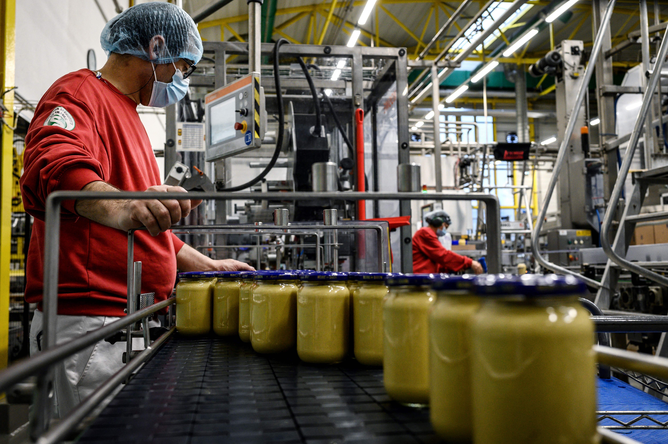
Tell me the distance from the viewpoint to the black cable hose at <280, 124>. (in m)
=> 2.741 metres.
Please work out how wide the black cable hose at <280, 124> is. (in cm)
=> That'd be about 2.4 centimetres.
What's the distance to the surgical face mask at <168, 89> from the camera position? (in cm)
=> It's about 163.4 centimetres away.
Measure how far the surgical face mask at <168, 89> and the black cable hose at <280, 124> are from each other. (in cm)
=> About 112.8 centimetres.
